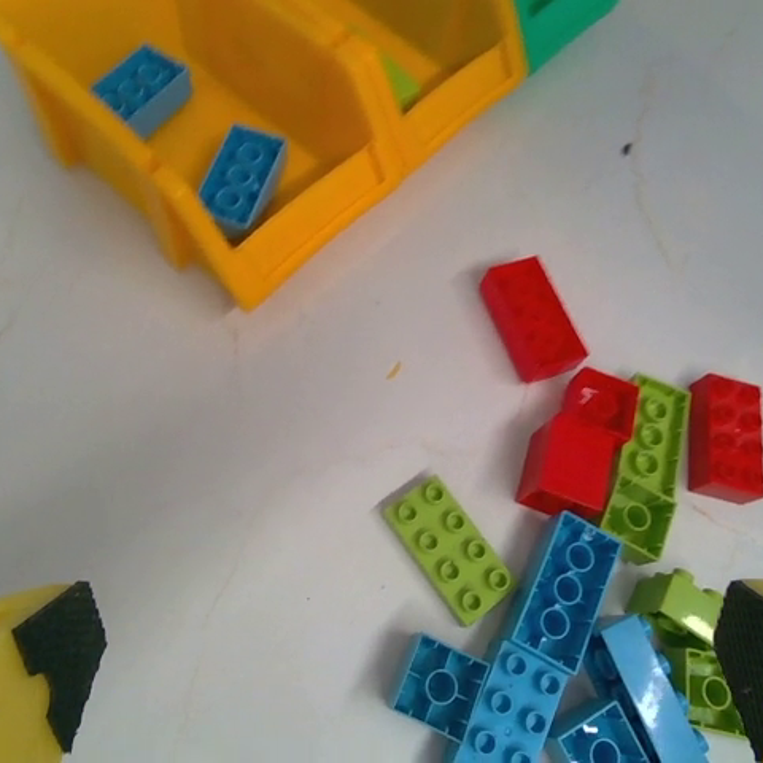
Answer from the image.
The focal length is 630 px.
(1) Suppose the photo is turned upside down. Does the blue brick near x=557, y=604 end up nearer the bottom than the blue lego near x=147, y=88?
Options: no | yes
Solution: no
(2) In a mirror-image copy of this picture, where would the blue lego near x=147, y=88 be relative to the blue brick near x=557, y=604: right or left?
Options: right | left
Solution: right
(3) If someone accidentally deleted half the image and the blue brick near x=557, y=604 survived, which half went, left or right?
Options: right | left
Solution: left
